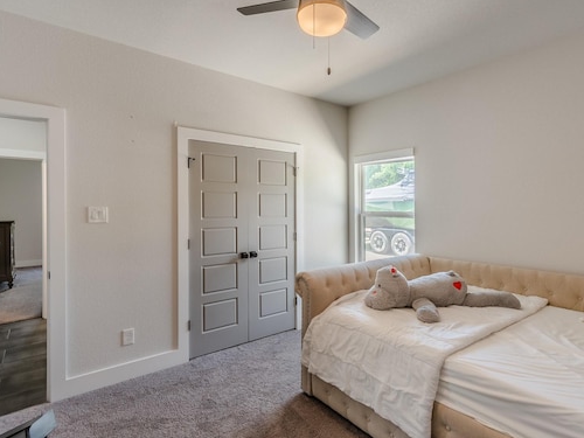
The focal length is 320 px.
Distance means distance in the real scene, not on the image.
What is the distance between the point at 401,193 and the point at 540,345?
2.18 metres

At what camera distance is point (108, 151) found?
102 inches

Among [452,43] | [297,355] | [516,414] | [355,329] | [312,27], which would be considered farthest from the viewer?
[297,355]

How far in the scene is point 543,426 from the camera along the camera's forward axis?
1161 mm

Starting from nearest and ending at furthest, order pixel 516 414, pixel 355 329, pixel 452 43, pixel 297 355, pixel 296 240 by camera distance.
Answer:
pixel 516 414 < pixel 355 329 < pixel 452 43 < pixel 297 355 < pixel 296 240

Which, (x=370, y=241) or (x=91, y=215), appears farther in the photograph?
(x=370, y=241)

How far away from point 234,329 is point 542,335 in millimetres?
2512

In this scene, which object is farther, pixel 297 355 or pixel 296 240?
pixel 296 240

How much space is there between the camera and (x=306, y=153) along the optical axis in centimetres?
371

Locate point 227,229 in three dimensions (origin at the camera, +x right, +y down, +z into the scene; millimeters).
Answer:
(-621, 103, 3161)

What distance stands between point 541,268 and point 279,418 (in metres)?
2.32

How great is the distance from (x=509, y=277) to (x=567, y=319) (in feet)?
1.94

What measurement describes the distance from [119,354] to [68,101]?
77.5 inches

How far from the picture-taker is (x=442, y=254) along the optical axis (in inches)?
124

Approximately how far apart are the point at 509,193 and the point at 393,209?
1.26m

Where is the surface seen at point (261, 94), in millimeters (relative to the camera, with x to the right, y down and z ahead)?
(-311, -1299, 3352)

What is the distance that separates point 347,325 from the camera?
2.02 meters

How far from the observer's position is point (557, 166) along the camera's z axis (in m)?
2.35

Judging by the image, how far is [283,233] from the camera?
3535 mm

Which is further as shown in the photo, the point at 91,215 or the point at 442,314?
the point at 91,215

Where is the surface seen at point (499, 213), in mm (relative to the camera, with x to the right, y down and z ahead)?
(1840, -52, 2706)

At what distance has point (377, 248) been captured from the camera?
153 inches

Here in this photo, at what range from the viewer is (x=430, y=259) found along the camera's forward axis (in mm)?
3149
